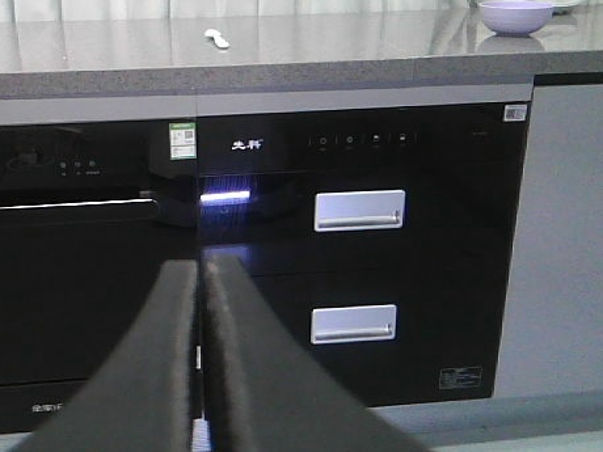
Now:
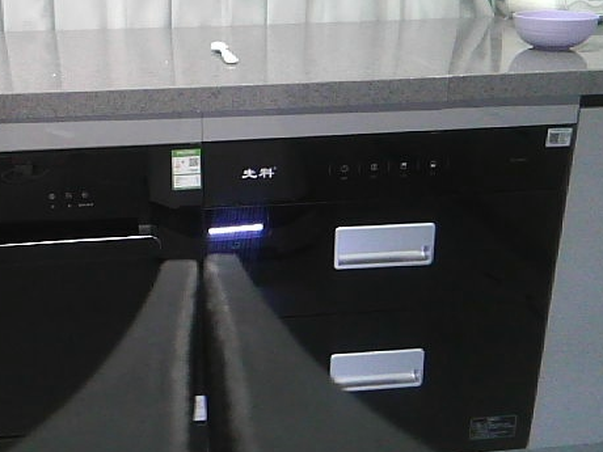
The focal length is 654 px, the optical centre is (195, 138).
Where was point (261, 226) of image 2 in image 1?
[248, 193]
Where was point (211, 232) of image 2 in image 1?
[203, 198]
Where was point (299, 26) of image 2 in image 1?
[289, 17]
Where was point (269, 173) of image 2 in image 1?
[256, 145]
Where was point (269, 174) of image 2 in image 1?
[256, 146]
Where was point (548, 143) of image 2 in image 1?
[505, 118]
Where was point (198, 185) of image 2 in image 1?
[193, 155]
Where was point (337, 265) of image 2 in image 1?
[317, 228]
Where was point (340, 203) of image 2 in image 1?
[319, 172]
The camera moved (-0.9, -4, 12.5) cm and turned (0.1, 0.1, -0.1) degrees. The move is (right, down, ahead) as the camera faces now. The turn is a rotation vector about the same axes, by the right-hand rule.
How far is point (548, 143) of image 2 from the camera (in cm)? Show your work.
In image 1: (505, 118)
Lens distortion: small
Without the rotation = (505, 118) rotated by (-0.1, -0.1, 0.1) degrees = (504, 120)
Shift in x = 504 − 548 = -44 px
Pixels from centre = 504 − 195 = 309 px
Depth = (focal length × move right − pixels from centre × move ahead) / shift = (654 × (-0.9) − 309 × 12.5) / (-44) = (-588.6 − 3862.5) / (-44) = -4451.1 / (-44) = 101.2 cm
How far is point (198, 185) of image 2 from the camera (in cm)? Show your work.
In image 1: (193, 155)
Lens distortion: small
Without the rotation = (193, 155) rotated by (-0.1, -0.1, 0.1) degrees = (192, 156)
Shift in y = 156 − 185 = -29 px
Pixels from centre = 156 − 138 = 18 px
Depth = (focal length × move down − pixels from centre × move ahead) / shift = (654 × (-4) − 18 × 12.5) / (-29) = (-2616 − 225) / (-29) = -2841 / (-29) = 98.0 cm
